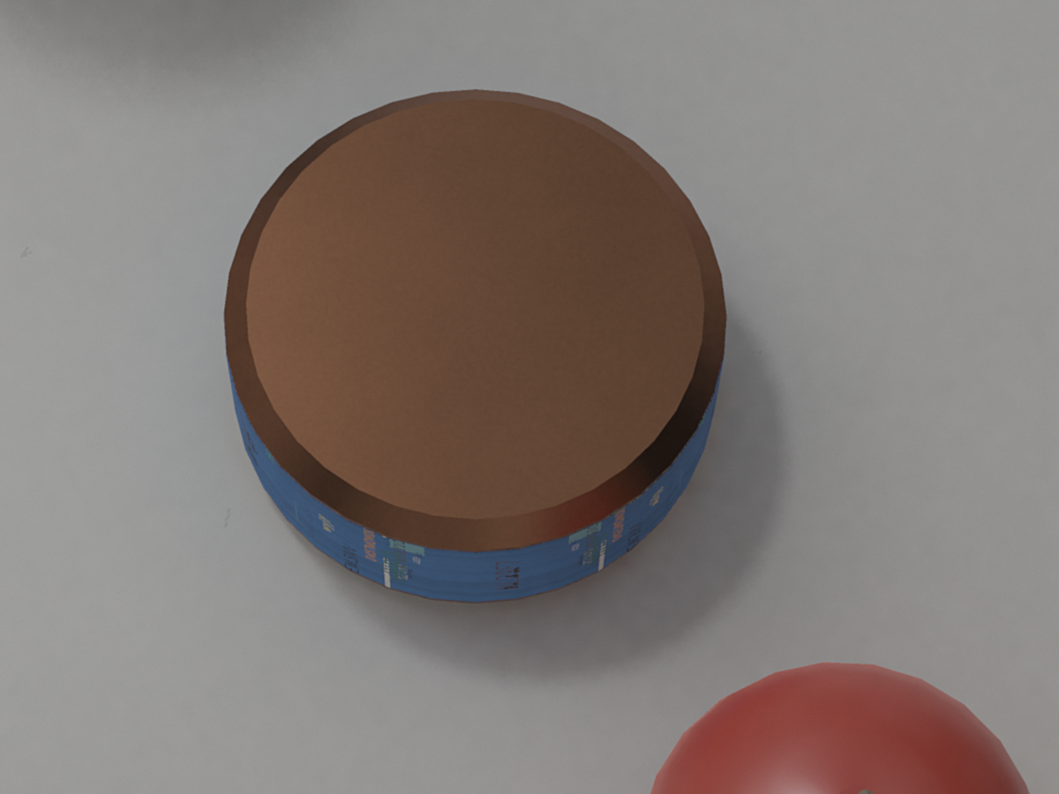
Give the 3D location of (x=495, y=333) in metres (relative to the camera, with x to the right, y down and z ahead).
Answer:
(-0.006, -0.011, 0.586)

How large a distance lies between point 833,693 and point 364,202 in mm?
121

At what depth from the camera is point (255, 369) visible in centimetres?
58.3

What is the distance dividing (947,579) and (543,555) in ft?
0.246

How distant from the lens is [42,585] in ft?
1.984

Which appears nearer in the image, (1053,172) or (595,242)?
(595,242)

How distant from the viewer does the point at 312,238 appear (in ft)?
1.942

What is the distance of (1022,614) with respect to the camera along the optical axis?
60.6 centimetres

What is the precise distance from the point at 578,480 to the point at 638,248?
0.043m

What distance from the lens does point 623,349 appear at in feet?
1.920

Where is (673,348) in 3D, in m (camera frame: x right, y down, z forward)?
(0.024, -0.008, 0.585)

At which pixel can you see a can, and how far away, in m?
(475, 344), 0.585 m

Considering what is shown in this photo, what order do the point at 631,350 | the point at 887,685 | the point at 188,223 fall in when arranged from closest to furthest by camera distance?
the point at 887,685, the point at 631,350, the point at 188,223

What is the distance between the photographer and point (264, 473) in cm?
59.8

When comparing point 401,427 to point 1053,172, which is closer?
point 401,427

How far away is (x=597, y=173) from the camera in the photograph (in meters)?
0.598

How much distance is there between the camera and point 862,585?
607 mm

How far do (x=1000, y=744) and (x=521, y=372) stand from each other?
0.330 feet
